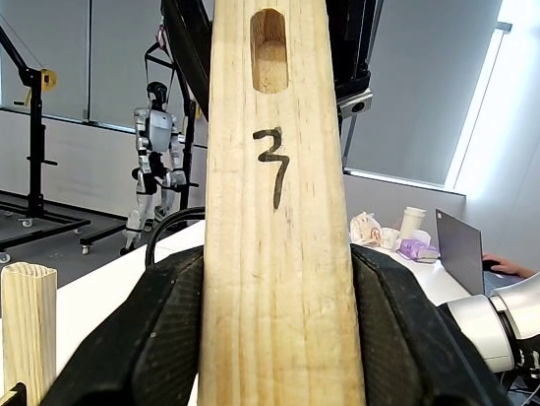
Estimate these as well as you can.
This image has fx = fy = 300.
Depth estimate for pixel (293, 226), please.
That's 3.2 inches.

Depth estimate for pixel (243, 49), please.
That's 4.1 inches.

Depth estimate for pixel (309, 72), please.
That's 3.9 inches.

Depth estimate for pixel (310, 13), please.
That's 4.2 inches.

